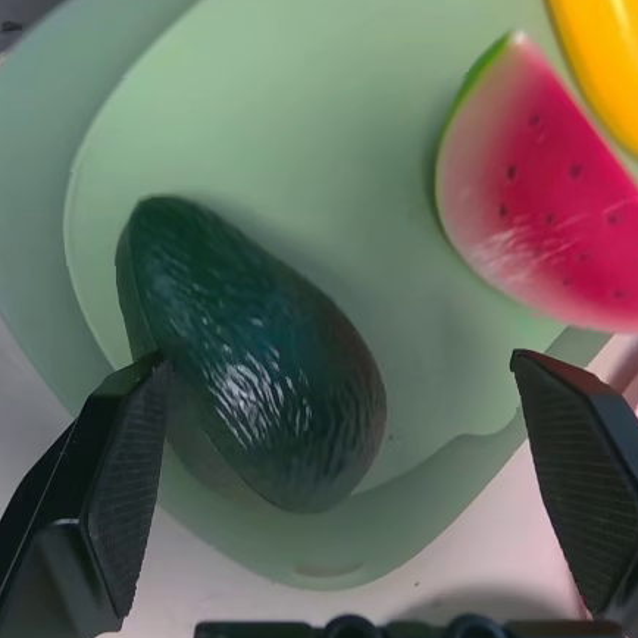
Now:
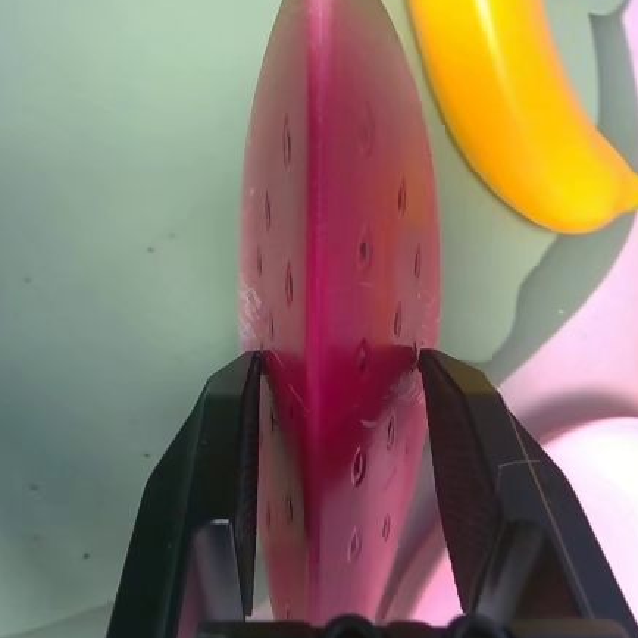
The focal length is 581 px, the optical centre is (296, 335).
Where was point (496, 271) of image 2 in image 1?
hidden
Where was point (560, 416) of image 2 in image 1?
out of view
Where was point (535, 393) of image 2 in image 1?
out of view
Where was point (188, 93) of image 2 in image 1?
[424, 99]
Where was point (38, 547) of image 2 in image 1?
hidden
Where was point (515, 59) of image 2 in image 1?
out of view
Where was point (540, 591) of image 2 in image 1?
on the gripper
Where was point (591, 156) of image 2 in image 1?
out of view
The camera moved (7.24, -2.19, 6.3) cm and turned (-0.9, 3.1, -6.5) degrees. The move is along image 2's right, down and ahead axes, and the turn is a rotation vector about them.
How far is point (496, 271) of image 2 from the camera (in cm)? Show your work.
Same point in image 1: hidden, so can't triangulate
Depth by eye: about 19.6 cm
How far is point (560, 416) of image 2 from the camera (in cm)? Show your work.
Same point in image 1: out of view, so can't triangulate
Depth by eye: about 22.1 cm
